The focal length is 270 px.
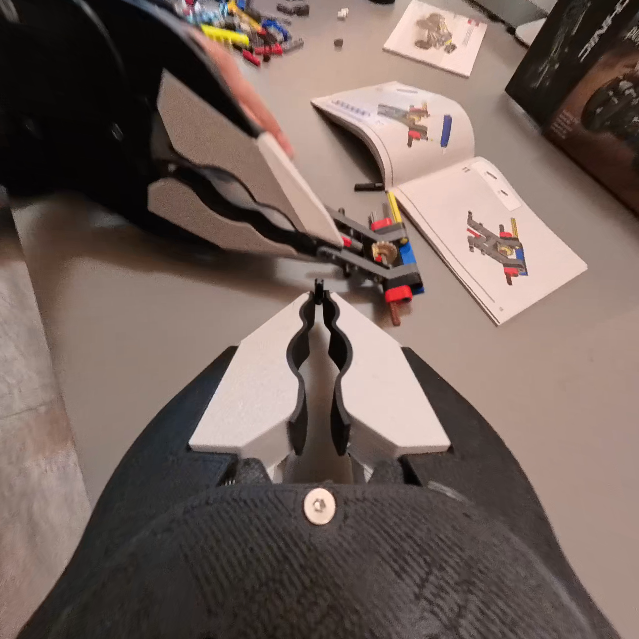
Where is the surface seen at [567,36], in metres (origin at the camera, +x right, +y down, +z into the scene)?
(0.219, -0.249, 0.236)

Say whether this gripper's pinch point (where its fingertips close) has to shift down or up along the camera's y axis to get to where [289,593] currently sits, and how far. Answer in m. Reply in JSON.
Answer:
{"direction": "down", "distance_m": 0.055}

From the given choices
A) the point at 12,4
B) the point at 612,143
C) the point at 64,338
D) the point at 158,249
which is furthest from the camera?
the point at 612,143

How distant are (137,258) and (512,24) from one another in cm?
56.9

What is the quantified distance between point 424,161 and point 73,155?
0.235 metres

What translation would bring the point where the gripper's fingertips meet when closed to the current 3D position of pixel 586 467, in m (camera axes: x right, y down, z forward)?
(0.153, 0.099, 0.001)

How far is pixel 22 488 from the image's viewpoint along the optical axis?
169 millimetres

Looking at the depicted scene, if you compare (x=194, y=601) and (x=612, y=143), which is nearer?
(x=194, y=601)

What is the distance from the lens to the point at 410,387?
3.11 inches

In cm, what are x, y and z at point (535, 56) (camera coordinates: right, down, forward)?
(21.1, -25.7, 26.1)

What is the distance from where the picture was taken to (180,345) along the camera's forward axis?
158 millimetres

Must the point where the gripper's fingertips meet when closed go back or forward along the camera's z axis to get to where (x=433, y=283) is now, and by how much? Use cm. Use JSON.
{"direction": "forward", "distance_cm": 4.0}

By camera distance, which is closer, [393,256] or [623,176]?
[393,256]

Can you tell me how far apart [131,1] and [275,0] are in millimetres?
372

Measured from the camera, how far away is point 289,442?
0.238ft

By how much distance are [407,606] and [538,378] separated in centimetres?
18.4

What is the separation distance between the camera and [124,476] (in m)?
0.058

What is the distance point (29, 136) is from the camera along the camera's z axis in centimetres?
12.5

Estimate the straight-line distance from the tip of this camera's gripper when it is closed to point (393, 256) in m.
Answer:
0.062

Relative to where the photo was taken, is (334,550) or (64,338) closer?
(334,550)

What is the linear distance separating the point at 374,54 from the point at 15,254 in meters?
0.416

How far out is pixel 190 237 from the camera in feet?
0.498

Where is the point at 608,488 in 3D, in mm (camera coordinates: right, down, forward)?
(162, 94, 150)

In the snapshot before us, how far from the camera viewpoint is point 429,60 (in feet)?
1.012

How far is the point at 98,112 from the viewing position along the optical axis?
0.376ft

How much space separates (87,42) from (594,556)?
1.052 ft

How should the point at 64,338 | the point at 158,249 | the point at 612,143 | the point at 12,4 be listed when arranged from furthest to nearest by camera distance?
the point at 612,143, the point at 158,249, the point at 64,338, the point at 12,4
